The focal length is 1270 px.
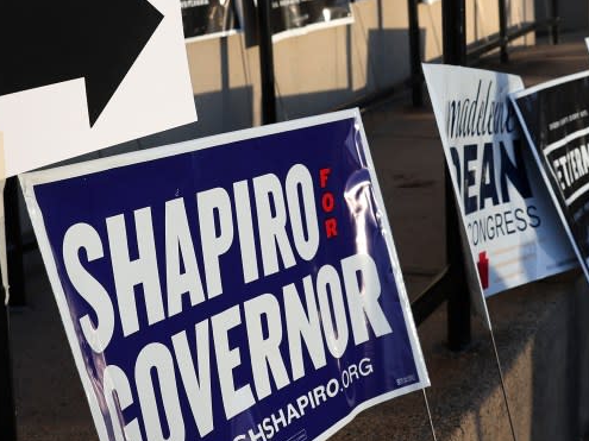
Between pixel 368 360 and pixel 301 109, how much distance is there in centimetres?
391

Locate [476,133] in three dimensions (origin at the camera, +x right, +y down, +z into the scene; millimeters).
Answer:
(466, -222, 3232)

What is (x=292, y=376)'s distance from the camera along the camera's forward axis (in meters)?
2.14

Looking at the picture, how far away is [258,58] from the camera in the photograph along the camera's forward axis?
5.64 m

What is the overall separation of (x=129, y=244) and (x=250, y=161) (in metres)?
0.37

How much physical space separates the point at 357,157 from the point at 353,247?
18 centimetres

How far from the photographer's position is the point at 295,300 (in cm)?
216

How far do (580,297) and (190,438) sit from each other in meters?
2.14

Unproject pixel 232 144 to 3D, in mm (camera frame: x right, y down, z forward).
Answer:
(-98, -122, 2034)

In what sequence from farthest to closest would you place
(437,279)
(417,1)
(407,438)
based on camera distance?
(417,1) → (437,279) → (407,438)

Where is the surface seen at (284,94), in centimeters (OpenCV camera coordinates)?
(-4, -60, 602)

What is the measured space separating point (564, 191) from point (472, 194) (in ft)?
1.73

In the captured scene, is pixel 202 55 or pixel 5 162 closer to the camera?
pixel 5 162

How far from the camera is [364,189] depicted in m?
2.40

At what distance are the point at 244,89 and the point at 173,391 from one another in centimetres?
393

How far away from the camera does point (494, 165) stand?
3.35 metres

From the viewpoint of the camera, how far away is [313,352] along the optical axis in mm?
2201

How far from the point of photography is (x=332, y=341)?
7.42ft

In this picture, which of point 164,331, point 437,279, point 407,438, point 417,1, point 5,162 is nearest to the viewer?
point 5,162

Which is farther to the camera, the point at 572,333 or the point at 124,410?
the point at 572,333

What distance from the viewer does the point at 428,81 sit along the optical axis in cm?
295

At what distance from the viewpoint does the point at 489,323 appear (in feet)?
9.38

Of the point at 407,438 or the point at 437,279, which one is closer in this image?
the point at 407,438
